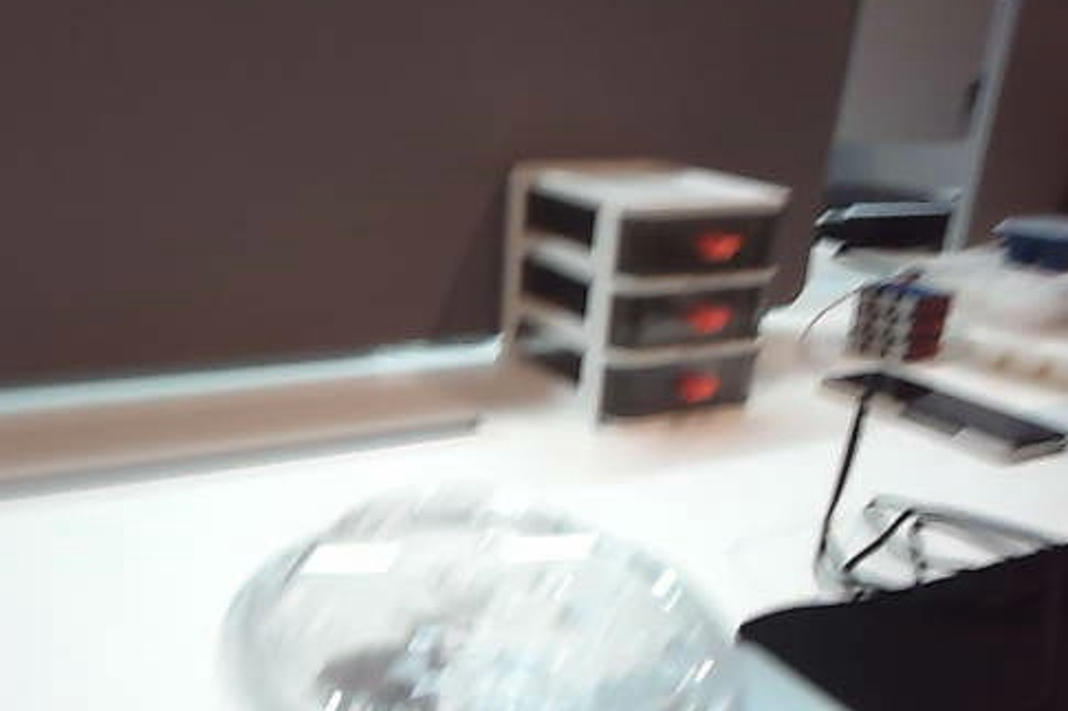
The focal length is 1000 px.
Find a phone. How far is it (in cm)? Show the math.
Position in the image: (1009, 434)
Opposite edges: (828, 376), (1056, 451)
Size in the image = sqrt((1056 - 828)^2 + (451 - 376)^2) = 240 px
Physical size: about 17.1 cm
Distance from the camera = focal length * physical size / size in the image = 1000 * 17.1 / 240 = 71.2 cm
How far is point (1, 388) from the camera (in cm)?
68.0
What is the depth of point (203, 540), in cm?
51.0
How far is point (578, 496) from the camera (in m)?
0.584
